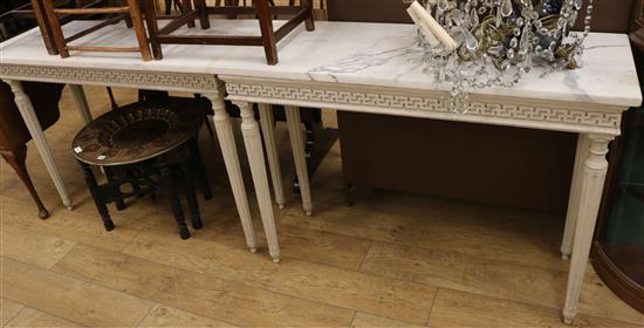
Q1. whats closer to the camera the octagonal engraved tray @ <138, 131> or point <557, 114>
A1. Point <557, 114>.

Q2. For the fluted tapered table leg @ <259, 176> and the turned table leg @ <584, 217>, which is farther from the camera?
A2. The fluted tapered table leg.

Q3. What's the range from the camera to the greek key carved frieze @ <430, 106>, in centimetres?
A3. 282.0 cm.

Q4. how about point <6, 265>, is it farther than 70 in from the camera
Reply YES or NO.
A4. YES.

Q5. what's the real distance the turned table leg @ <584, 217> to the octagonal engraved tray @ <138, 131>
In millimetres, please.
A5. 1905 mm.

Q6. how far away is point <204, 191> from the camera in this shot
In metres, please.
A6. 4.071 m.

